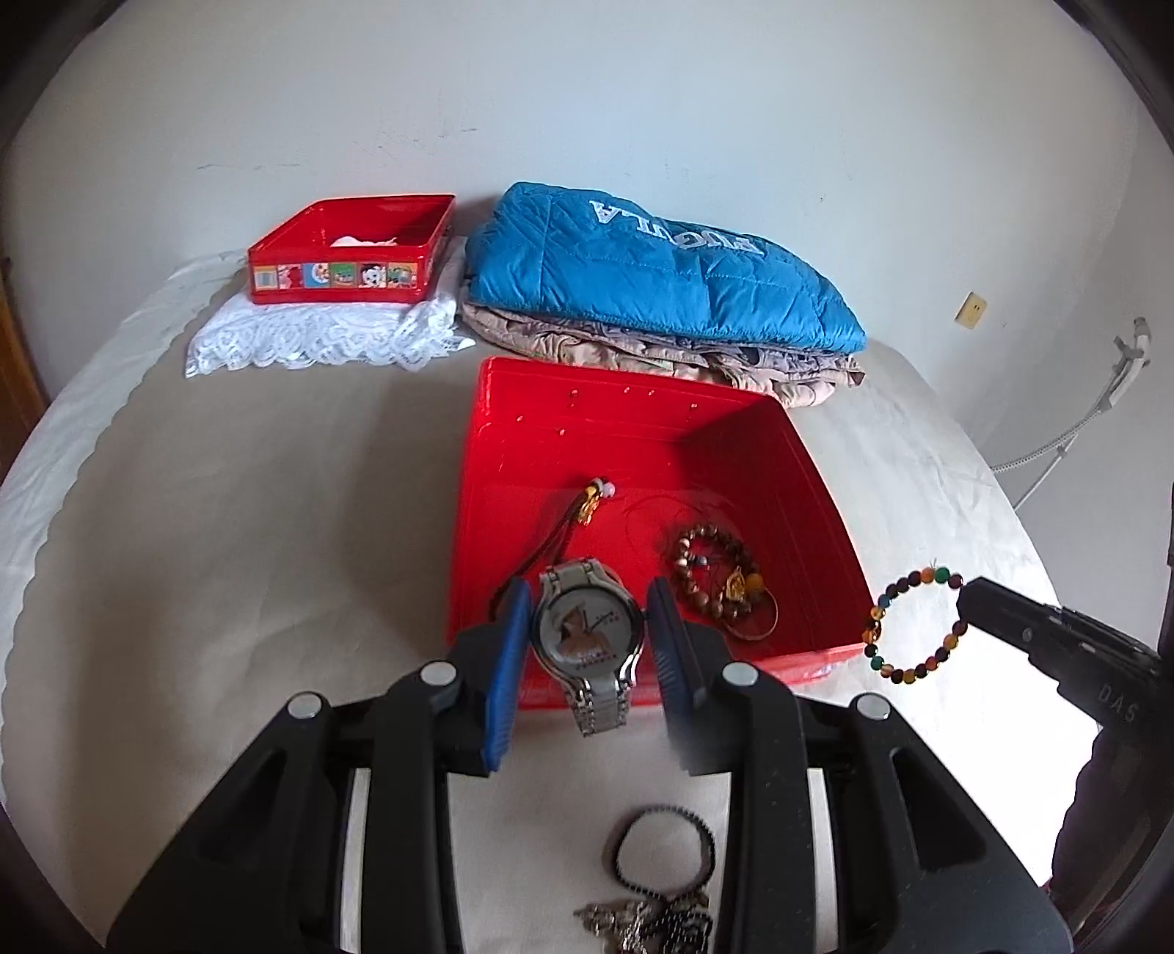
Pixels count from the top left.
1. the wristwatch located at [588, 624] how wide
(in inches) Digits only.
1.2
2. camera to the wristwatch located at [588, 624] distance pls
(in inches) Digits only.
4.7
